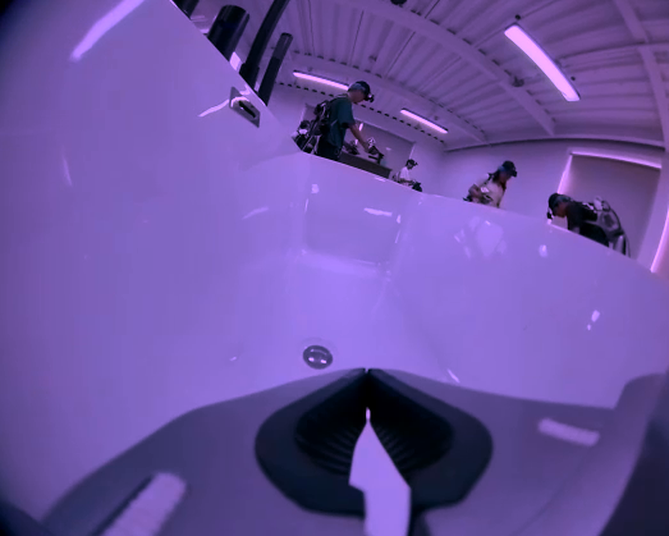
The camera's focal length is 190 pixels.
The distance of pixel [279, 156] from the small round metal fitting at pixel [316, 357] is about 52 centimetres.
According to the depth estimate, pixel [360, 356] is 44 centimetres from the camera.
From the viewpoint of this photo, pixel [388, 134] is 470 centimetres away.
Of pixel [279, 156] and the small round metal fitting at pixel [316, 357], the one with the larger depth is pixel [279, 156].
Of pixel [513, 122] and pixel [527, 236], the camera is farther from pixel [513, 122].
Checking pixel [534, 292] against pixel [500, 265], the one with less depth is pixel [534, 292].
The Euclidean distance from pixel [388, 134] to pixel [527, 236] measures 582 centimetres.
